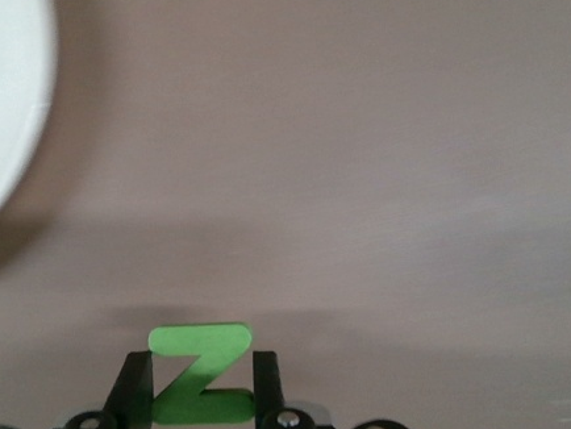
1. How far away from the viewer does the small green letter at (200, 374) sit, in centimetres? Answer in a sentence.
The small green letter at (200, 374) has a depth from the camera of 15.1 centimetres.
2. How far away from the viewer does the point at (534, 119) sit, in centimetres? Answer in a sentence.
The point at (534, 119) has a depth from the camera of 22.8 centimetres.
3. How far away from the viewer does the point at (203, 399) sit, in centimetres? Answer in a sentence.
The point at (203, 399) has a depth from the camera of 15.1 centimetres.
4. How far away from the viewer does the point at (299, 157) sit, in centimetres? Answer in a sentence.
The point at (299, 157) has a depth from the camera of 22.1 centimetres.
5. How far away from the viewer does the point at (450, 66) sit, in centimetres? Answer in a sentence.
The point at (450, 66) has a depth from the camera of 22.7 centimetres.
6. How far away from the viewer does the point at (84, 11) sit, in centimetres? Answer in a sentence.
The point at (84, 11) has a depth from the camera of 21.9 centimetres.
